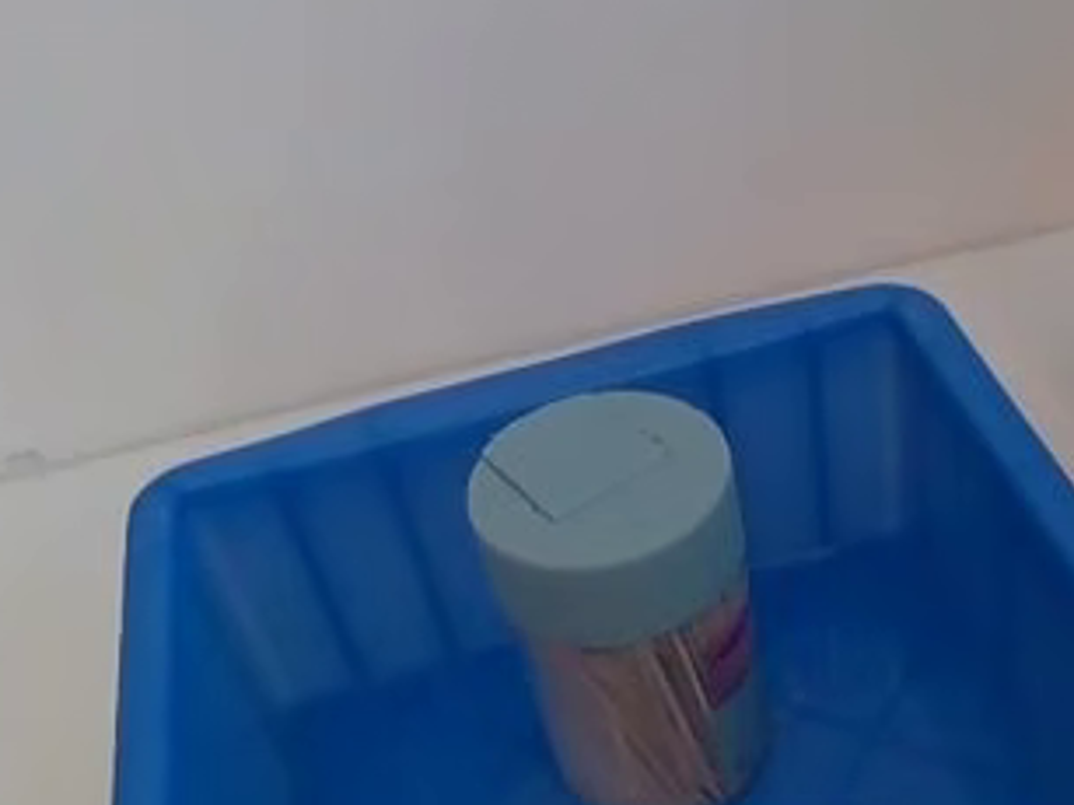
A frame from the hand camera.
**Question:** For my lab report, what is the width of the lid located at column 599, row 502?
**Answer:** 4.4 cm

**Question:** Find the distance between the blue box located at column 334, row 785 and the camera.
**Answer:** 30.4 cm

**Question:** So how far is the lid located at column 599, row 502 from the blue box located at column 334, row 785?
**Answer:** 10.8 cm

